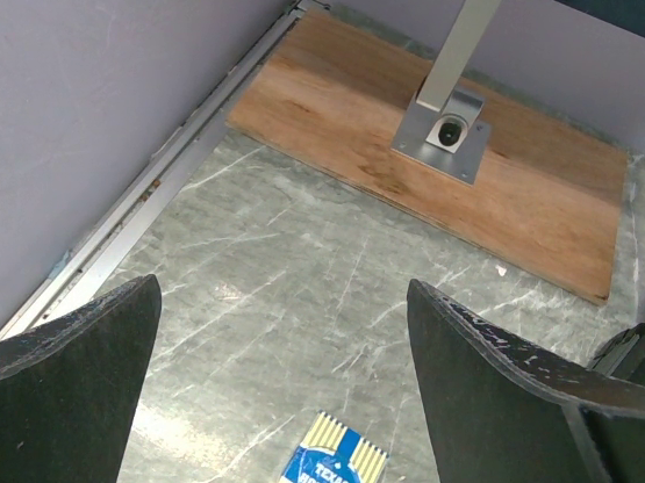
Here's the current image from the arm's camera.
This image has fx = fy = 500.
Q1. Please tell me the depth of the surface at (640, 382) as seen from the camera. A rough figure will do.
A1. 450mm

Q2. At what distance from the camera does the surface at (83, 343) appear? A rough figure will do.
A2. 96mm

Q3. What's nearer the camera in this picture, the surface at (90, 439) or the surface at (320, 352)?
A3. the surface at (90, 439)

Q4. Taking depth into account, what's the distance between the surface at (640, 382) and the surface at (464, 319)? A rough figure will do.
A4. 436mm

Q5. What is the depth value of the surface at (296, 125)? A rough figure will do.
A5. 545mm

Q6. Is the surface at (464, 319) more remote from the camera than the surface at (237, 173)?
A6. no

